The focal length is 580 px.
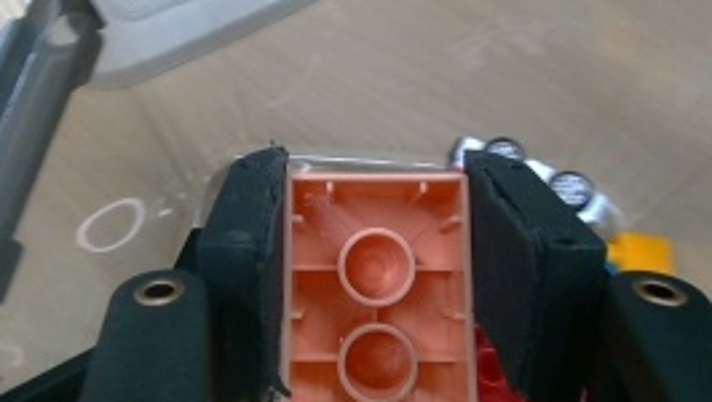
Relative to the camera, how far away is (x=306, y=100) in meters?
0.258

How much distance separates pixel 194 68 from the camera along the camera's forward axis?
22.7cm

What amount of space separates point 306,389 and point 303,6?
15.2 centimetres

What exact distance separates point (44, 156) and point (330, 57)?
114 mm

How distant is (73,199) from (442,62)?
0.474ft

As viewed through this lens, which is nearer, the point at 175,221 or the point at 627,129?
the point at 627,129

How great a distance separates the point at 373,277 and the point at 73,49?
0.437ft

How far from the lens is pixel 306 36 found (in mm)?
220

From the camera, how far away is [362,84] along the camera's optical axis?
246mm

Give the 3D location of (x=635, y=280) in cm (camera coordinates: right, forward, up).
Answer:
(3.3, 7.2, -0.9)

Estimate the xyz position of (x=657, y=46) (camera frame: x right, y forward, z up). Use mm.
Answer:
(107, 208, 55)

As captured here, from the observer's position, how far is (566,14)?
0.665 ft

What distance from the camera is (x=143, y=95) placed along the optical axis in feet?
0.708

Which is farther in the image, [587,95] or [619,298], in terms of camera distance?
[587,95]

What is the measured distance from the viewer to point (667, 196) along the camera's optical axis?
23.7 cm

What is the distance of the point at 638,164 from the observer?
25.2cm

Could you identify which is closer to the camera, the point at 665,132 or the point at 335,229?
the point at 335,229
